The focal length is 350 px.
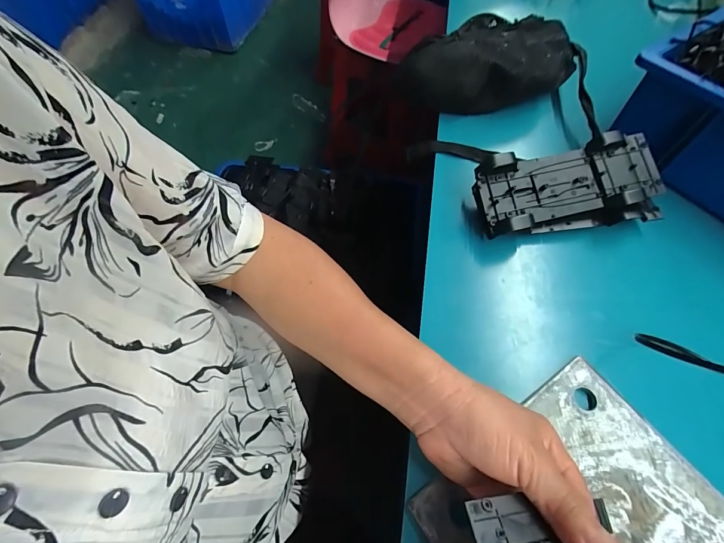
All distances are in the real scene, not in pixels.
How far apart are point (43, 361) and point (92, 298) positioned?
1.58 inches

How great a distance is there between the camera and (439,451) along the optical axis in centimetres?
23.6

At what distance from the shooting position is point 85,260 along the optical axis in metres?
0.187

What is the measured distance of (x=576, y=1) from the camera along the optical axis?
2.532 ft

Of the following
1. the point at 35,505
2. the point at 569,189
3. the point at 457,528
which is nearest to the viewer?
the point at 35,505

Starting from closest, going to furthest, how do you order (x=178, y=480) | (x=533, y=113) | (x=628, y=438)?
1. (x=178, y=480)
2. (x=628, y=438)
3. (x=533, y=113)

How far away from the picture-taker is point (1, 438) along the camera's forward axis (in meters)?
0.148

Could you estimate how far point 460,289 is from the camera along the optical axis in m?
0.361

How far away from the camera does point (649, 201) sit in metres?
0.388

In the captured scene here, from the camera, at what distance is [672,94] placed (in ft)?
1.260

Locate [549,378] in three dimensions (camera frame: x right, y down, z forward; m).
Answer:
(0.164, 0.094, 0.308)

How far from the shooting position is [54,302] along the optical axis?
0.157 m

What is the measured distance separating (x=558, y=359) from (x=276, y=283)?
0.263 m

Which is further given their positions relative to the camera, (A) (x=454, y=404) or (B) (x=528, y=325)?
(B) (x=528, y=325)

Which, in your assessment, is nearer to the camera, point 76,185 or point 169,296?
point 76,185

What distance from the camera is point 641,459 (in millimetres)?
274

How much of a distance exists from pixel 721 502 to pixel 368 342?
28.8 centimetres

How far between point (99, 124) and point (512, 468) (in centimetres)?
30.8

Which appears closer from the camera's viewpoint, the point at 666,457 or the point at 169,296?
the point at 169,296

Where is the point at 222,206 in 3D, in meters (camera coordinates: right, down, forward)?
(-0.105, -0.049, 0.263)

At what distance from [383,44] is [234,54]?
3.789 feet

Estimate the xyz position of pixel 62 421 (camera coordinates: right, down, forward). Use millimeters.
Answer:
(-135, 67, 158)

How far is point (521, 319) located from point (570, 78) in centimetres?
40.2
